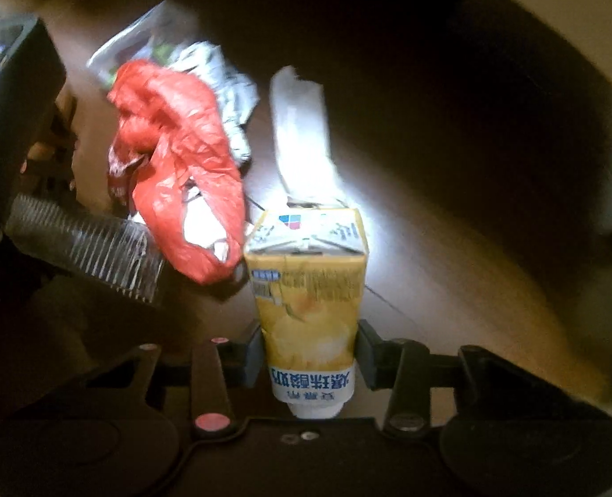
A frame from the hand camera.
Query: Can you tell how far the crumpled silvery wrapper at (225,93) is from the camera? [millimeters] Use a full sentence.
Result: The estimated depth of the crumpled silvery wrapper at (225,93) from the camera is 255 mm.
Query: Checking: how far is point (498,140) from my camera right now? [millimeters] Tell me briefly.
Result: The picture puts point (498,140) at a depth of 255 mm.
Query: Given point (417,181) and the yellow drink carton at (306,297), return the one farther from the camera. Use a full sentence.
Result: Between point (417,181) and the yellow drink carton at (306,297), the more distant from the lens is point (417,181).
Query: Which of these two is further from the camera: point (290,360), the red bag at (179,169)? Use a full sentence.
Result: Of the pair point (290,360) and the red bag at (179,169), the one farther out is the red bag at (179,169).
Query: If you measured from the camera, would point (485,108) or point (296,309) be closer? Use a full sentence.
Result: Of point (485,108) and point (296,309), the one in front from the camera's view is point (296,309).
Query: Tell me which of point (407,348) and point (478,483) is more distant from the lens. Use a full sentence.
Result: Of point (407,348) and point (478,483), the one sitting further away is point (407,348).
